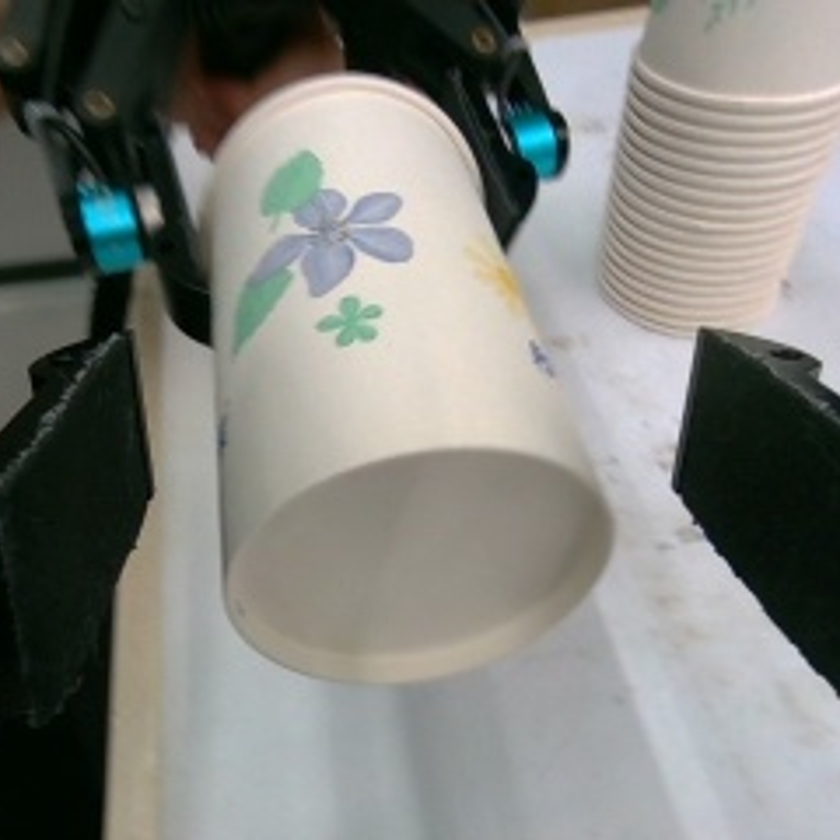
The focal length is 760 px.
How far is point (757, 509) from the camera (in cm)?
8.2
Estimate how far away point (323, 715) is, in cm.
20.2
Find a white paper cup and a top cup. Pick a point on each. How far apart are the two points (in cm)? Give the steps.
White paper cup: at (411, 509), depth ≈ 9.2 cm
Top cup: at (733, 47), depth ≈ 22.5 cm
Offset across the image ≈ 16.1 cm
Depth offset = 22.5 - 9.2 = 13.3 cm
Distance = √(offset across the image² + depth offset²) = √(16.1² + 13.3²) = 20.9 cm
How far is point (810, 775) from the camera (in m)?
0.18
